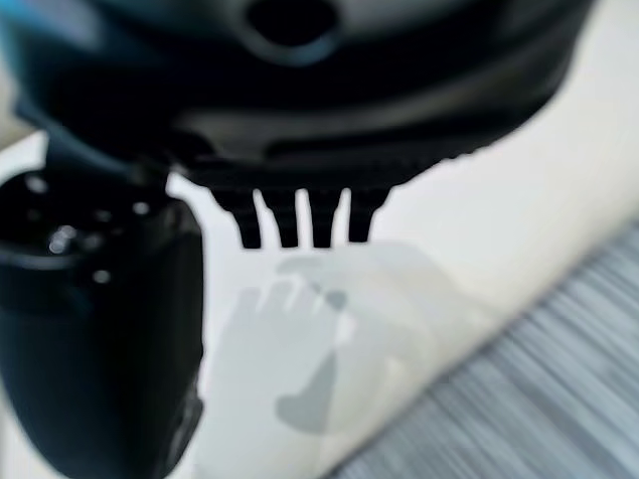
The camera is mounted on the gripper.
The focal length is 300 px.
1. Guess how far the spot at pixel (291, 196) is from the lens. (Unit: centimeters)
10 cm
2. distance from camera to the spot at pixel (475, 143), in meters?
0.07 m
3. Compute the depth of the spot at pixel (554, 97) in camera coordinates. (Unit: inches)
3 in
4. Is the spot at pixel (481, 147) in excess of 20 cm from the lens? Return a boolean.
false
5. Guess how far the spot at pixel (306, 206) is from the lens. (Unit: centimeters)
27 cm
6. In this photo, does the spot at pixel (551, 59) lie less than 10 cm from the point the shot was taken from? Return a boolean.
true
